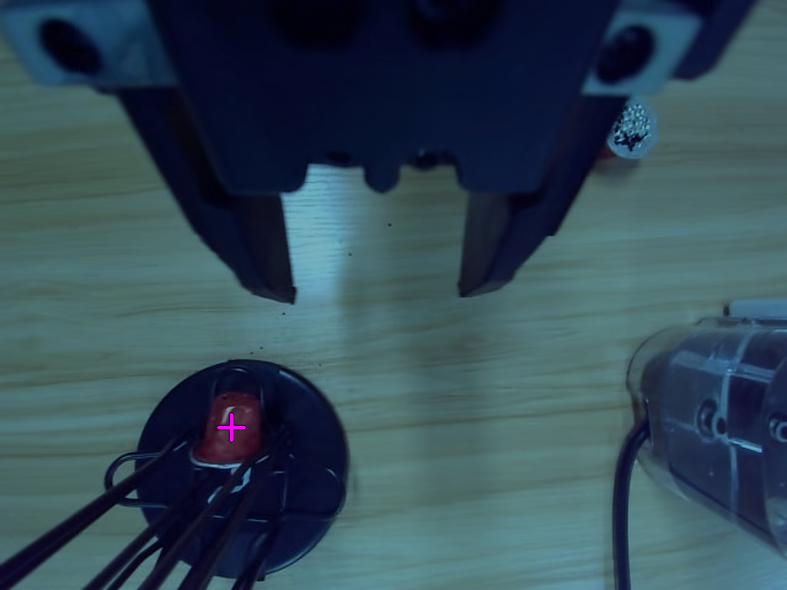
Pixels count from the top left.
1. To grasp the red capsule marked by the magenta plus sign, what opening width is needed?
Something like 2.6 centimetres.
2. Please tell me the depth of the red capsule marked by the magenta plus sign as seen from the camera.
16.0 centimetres or so.
